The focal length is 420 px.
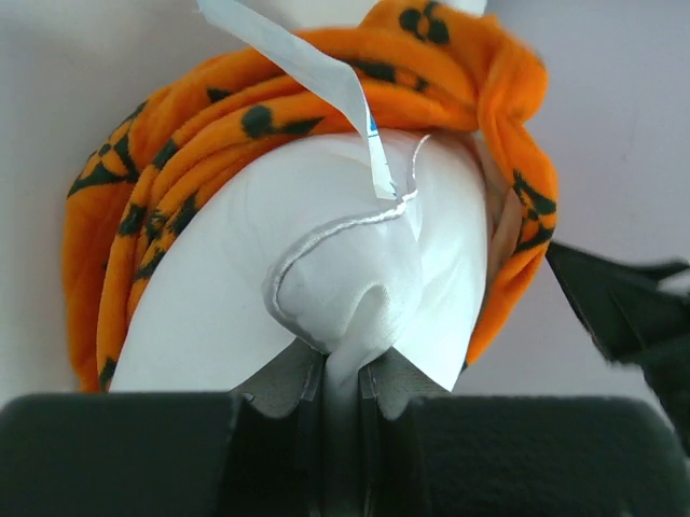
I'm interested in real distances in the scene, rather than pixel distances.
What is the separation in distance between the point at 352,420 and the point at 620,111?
82.7 cm

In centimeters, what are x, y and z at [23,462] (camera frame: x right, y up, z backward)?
(-2.3, -1.5, -3.2)

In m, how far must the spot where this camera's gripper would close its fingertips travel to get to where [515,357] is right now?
0.735

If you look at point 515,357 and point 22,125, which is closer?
point 22,125

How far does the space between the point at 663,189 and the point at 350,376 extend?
80.0cm

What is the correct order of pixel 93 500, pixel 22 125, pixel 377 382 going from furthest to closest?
pixel 22 125 → pixel 377 382 → pixel 93 500

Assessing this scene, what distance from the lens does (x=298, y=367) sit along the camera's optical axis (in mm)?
91

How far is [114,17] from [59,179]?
0.106 metres

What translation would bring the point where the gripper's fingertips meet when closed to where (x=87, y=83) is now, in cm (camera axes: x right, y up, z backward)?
(-15.0, 13.0, -11.2)

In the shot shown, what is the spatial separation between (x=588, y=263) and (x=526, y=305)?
0.521 metres

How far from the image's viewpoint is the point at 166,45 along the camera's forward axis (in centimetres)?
29.0

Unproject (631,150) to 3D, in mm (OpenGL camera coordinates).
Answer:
(495, 194, -693)

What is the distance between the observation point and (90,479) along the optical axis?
0.102ft

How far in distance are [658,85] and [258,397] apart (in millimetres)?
861

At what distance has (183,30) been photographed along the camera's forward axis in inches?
11.64

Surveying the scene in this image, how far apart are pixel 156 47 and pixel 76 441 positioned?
0.317 metres

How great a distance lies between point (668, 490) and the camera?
2.9 centimetres

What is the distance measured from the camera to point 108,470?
3.2 cm

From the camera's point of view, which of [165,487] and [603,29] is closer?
[165,487]

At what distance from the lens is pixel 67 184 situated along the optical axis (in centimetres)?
27.3

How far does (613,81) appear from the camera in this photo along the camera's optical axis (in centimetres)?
70.0

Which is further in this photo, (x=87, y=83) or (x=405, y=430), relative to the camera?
(x=87, y=83)

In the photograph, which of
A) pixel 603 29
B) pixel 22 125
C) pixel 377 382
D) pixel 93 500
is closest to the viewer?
pixel 93 500

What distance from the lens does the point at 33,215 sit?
0.869 feet

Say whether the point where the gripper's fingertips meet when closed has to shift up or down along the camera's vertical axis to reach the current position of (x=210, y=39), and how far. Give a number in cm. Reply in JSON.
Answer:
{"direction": "up", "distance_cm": 18.4}

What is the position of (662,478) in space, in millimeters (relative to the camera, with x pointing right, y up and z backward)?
(24, -15, -30)

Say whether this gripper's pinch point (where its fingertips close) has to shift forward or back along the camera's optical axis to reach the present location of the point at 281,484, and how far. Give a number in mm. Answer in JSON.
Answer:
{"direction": "back", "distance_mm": 94}
